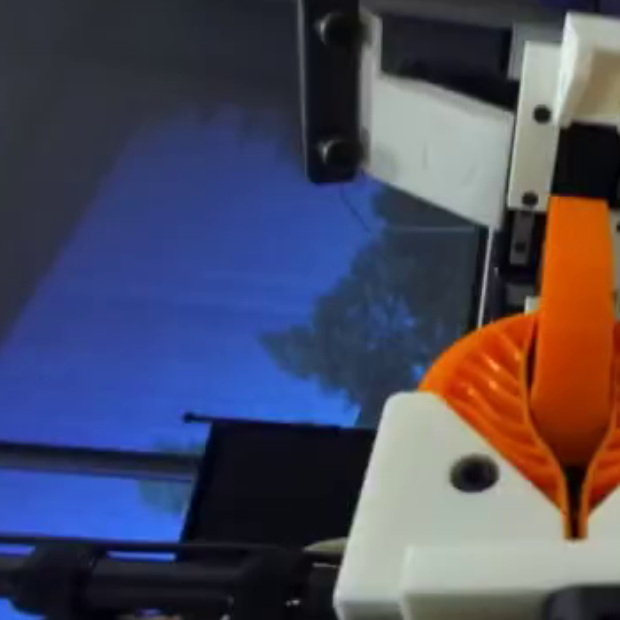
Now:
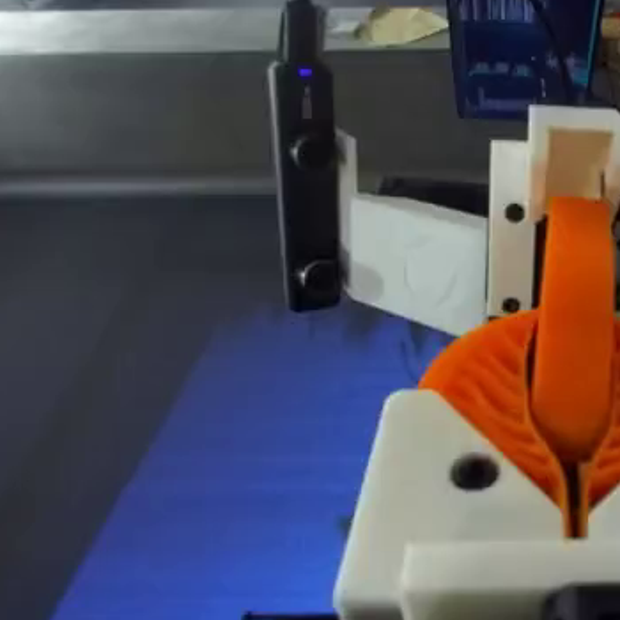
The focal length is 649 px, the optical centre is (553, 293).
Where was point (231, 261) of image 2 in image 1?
[157, 59]
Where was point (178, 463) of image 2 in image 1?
[104, 269]
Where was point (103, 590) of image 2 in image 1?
[31, 385]
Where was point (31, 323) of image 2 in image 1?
out of view
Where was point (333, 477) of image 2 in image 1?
[269, 300]
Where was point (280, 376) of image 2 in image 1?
[214, 192]
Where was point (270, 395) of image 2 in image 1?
[202, 211]
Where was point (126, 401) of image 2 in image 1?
[43, 199]
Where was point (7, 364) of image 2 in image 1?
out of view
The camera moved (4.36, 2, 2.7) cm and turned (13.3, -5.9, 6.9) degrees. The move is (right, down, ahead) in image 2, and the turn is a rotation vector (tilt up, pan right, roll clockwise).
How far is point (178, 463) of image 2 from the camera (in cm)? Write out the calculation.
Same point in image 1: (104, 269)
Lens distortion: small
Without the rotation = (104, 269) rotated by (-13.3, 5.9, -6.9) degrees = (195, 467)
Shift in x = 195 - 178 = 17 px
Pixels from centre = 195 - 553 = -358 px
Depth = (focal length · move right - pixels from centre · move ahead) / shift = (649 · 4.36 - (-358) · 2.7) / 17 = (2829.64 - (-966.6)) / 17 = 3796.24 / 17 = 223.3 cm
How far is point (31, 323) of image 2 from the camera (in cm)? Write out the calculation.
Same point in image 1: out of view, so can't triangulate
Depth ≈ 260.3 cm
